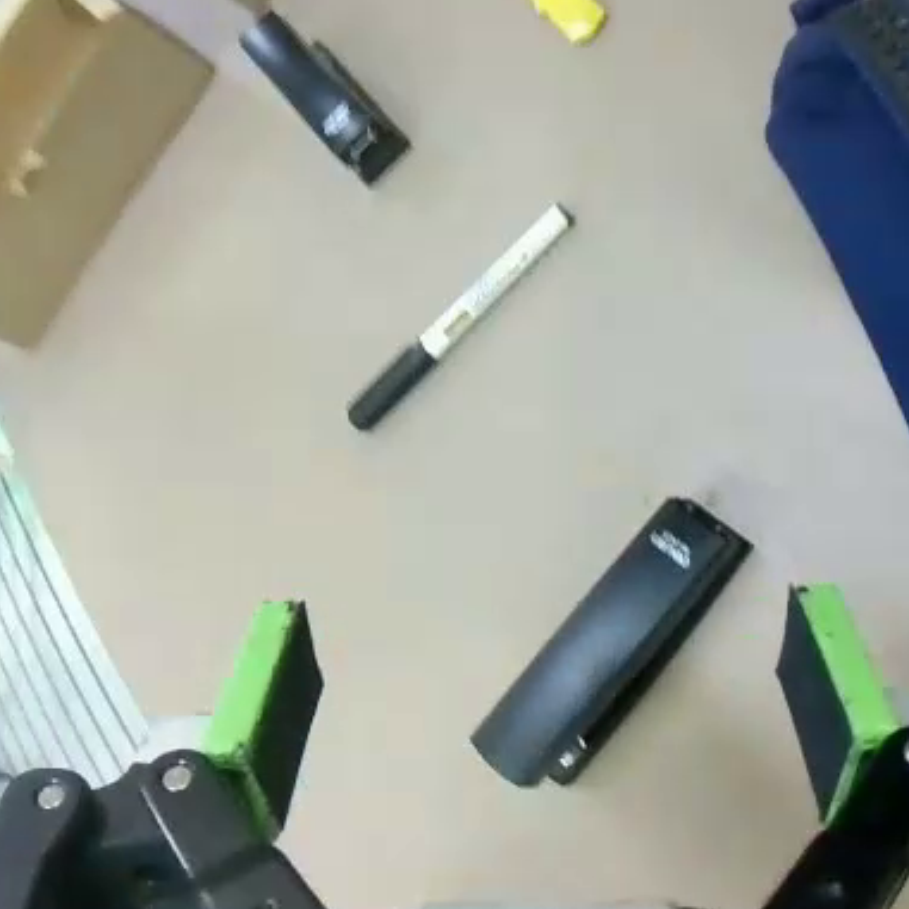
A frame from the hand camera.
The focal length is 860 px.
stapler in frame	1.
